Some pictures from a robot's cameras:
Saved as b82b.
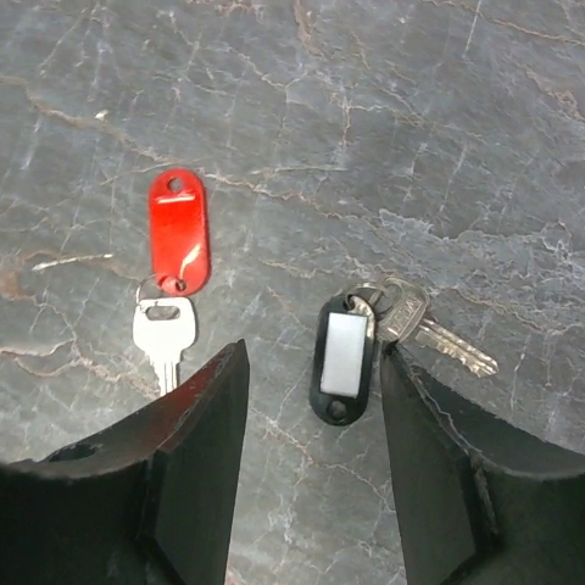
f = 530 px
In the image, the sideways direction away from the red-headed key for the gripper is right.
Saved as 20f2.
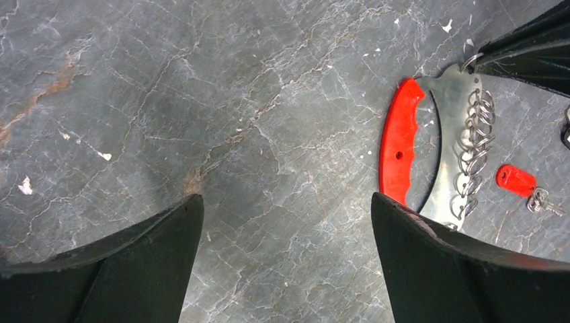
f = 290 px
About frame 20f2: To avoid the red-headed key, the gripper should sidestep left.
